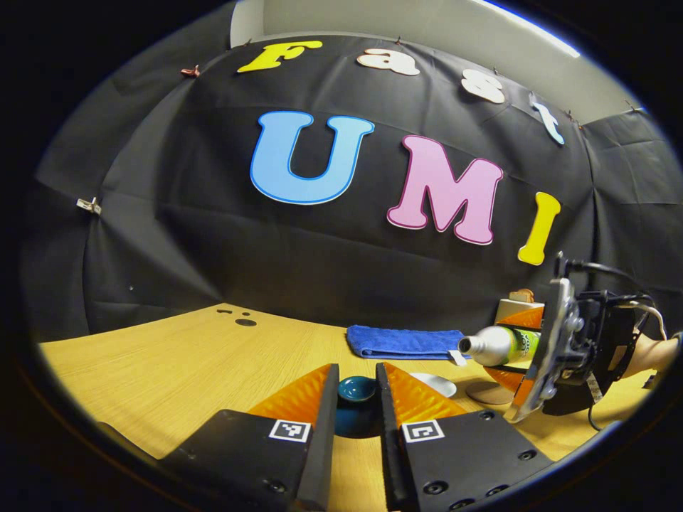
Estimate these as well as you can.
How do the point at (x=198, y=145) and the point at (x=245, y=400) compare, which is closer to the camera? point at (x=245, y=400)
how far away is the point at (x=279, y=311) from the camera in this shot
Measure in meters. 0.659
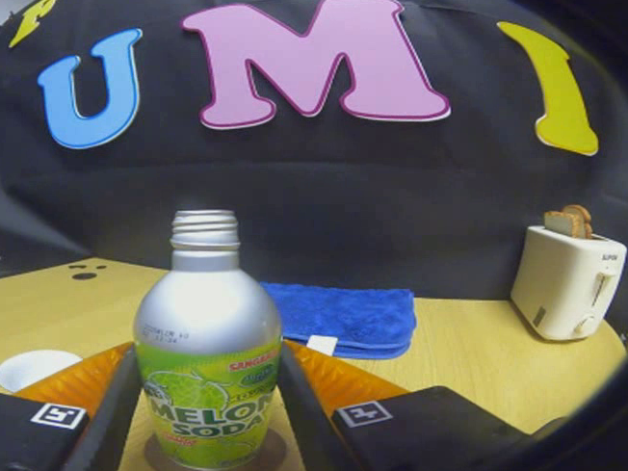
How do the point at (x=411, y=197) and the point at (x=231, y=386) compare, which is closer to the camera? point at (x=231, y=386)
how far away is the point at (x=267, y=446) from the camera in this shot
Measure in meters. 0.152
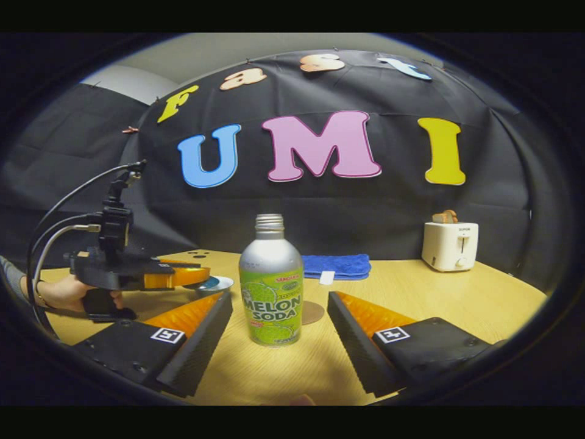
How do the point at (x=305, y=194) and the point at (x=162, y=251) compare, which is closer to the camera? point at (x=305, y=194)
how far away is the point at (x=395, y=289) from the camera in this shot
Measure in meters. 0.324
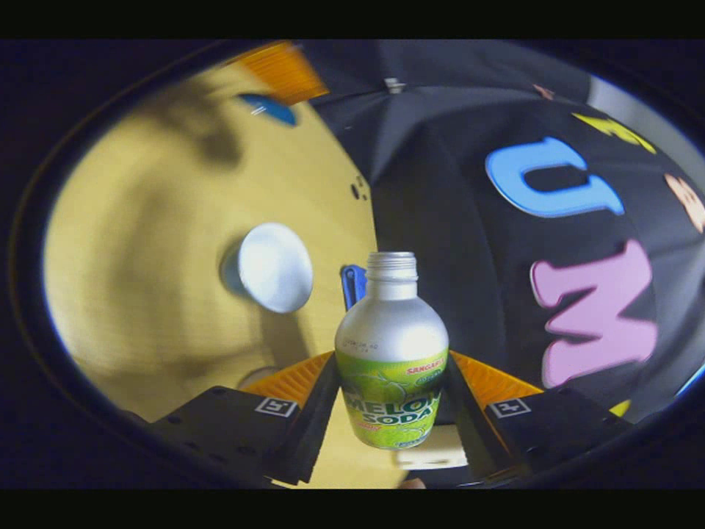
How do the point at (x=505, y=405) and the point at (x=535, y=211) compare, which is closer to the camera? point at (x=505, y=405)
how far away is the point at (x=486, y=247) from the camera in this shot
Measure in meters. 0.397
